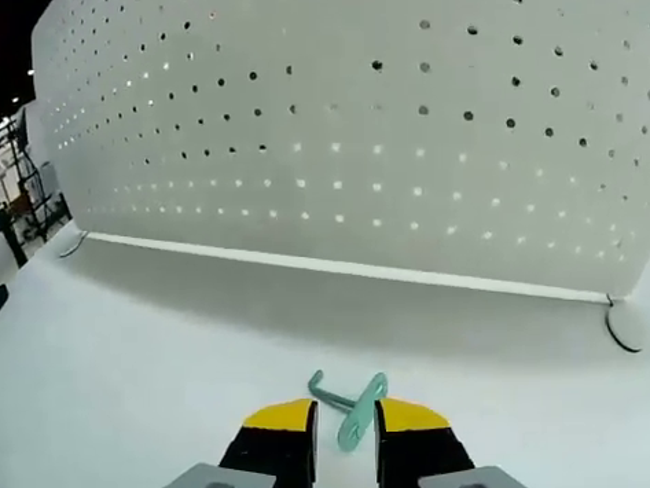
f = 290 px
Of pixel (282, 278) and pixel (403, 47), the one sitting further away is pixel (282, 278).
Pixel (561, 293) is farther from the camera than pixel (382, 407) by 8.8cm.
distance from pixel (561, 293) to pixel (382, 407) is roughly 19.5cm
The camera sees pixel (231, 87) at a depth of 16.8cm.
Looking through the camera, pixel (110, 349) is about 17.8cm away.
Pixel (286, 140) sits 18.2cm from the camera.
